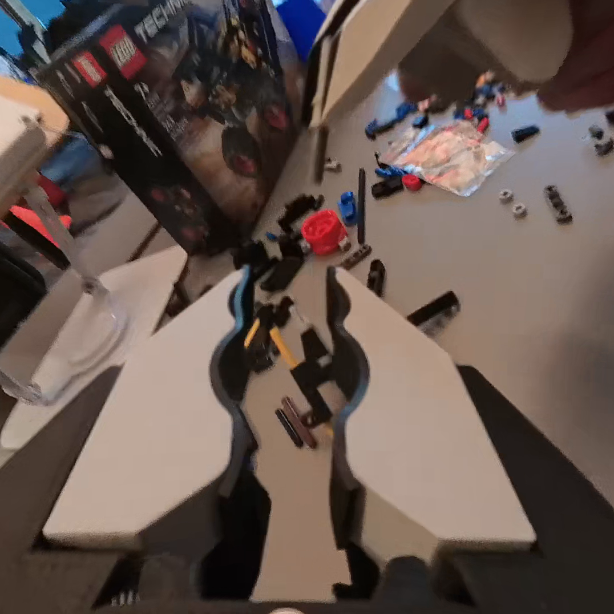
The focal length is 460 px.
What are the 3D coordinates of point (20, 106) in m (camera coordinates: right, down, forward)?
(-0.257, -0.177, 0.405)

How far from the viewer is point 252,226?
1.462 ft

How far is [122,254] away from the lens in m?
0.57

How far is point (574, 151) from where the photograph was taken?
0.974 feet

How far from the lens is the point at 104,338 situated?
0.43 m

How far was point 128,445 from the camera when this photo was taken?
0.244ft

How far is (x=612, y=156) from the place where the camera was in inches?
11.03

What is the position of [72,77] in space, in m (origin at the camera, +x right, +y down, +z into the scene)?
(-0.172, -0.165, 0.333)

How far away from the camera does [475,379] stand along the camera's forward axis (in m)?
0.09

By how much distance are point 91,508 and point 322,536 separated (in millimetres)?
178

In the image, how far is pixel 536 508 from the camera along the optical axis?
6.7 centimetres

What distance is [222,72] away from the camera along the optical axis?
1.379 ft

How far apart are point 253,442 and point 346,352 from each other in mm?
187

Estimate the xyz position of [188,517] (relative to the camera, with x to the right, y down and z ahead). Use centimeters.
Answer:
(-1.8, 3.1, 6.5)
